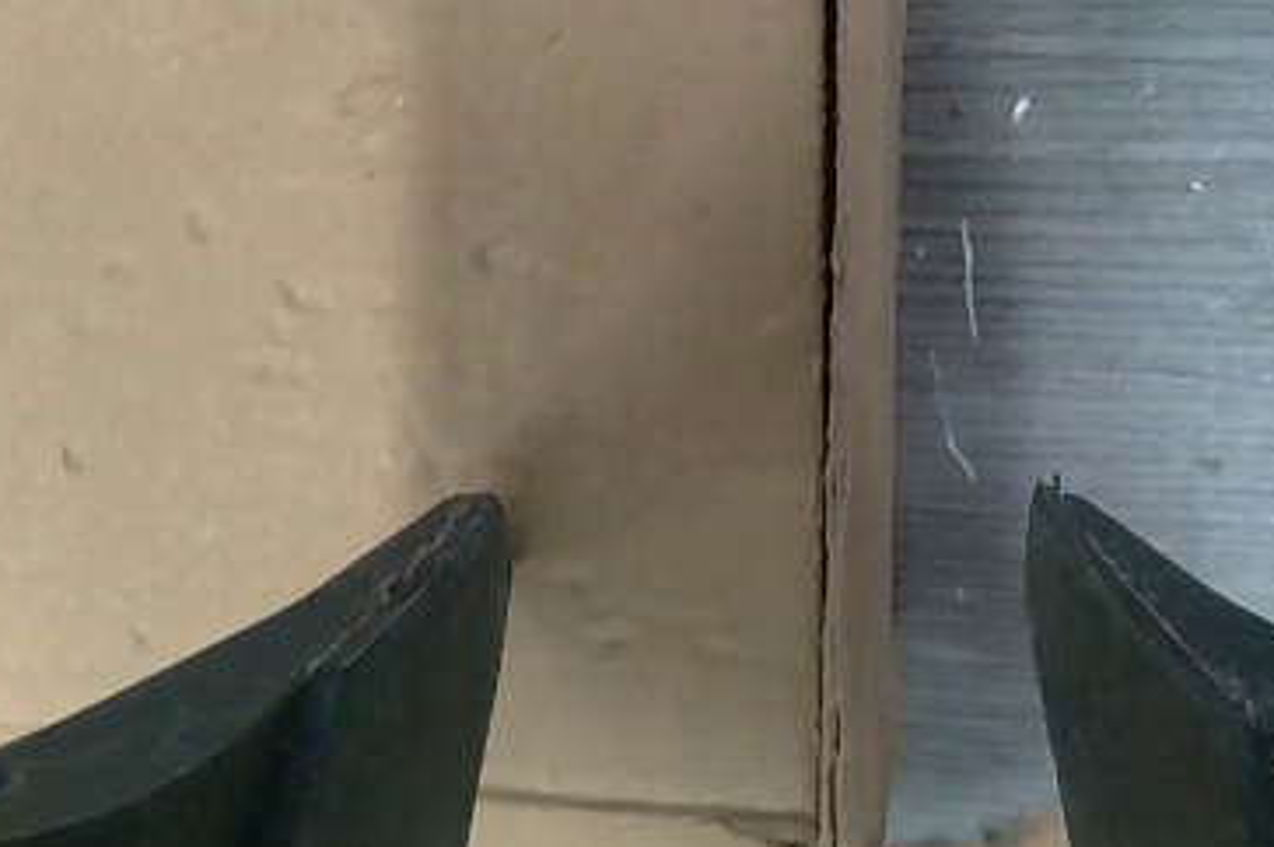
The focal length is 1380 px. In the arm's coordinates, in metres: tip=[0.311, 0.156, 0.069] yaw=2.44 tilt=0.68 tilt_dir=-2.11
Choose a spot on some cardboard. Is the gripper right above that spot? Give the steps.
Cardboard: pixel (271, 75)
Where the gripper would land: (811, 394)
Error right in the image ≈ -0.059 m
Error up in the image ≈ 0.047 m
Image right, in the arm's axes = (cos(yaw), sin(yaw)) = (cos(2.44), sin(2.44)) = (-0.764, 0.645)
Image up, in the arm's axes = (-sin(yaw), cos(yaw)) = (-0.645, -0.764)
Move = error right × image right + error up × image up = -0.059 × (-0.764, 0.645) + 0.047 × (-0.645, -0.764) = (0.015, -0.074) m
Target = tip + move = (0.311, 0.156) + (0.015, -0.074) = (0.326, 0.082) m
Distance to move = √(0.015² + (-0.074)²) = 0.076 m
Lined up (within 0.02 m)? 0.076 ≥ 0.02, so no
